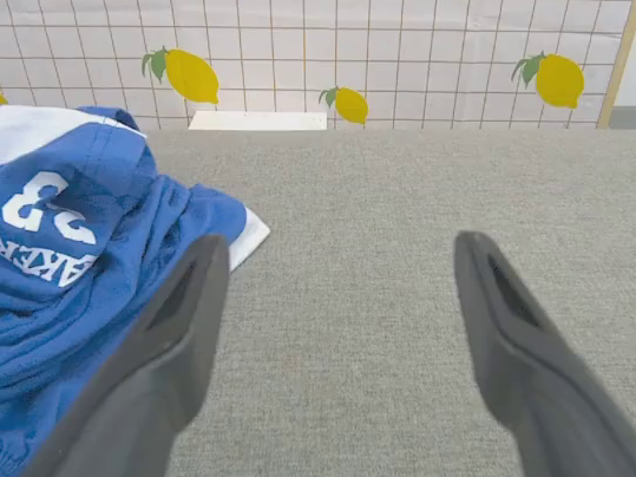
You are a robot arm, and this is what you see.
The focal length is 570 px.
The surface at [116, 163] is 7.3 cm above the tabletop.
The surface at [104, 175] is 6.9 cm above the tabletop.
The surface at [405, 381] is 0.0 cm above the tabletop.
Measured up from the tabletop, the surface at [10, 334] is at 3.6 cm.
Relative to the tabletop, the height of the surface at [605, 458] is 13.4 cm.
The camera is 19.3 cm above the tabletop.
